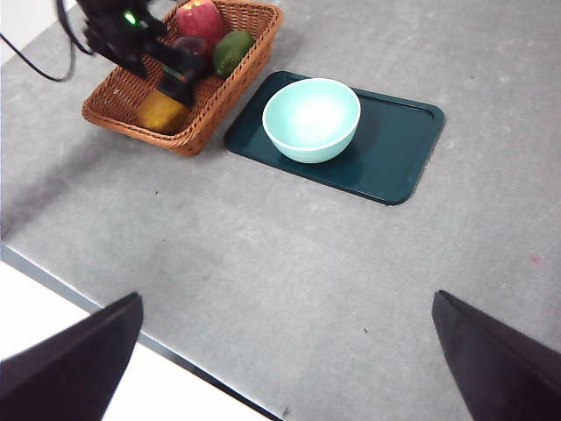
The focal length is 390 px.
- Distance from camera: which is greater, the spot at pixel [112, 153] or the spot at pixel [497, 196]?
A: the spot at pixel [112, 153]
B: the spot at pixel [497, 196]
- A: the spot at pixel [112, 153]
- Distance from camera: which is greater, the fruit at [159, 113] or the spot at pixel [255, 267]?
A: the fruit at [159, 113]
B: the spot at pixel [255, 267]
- A: the fruit at [159, 113]
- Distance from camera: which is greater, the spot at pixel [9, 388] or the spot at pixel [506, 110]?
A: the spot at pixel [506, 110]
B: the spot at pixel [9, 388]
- A: the spot at pixel [506, 110]
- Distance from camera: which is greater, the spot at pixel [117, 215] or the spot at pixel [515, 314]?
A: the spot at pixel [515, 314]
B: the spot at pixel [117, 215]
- B: the spot at pixel [117, 215]
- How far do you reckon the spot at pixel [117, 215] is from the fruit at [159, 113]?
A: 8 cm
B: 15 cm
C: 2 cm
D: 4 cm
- B: 15 cm
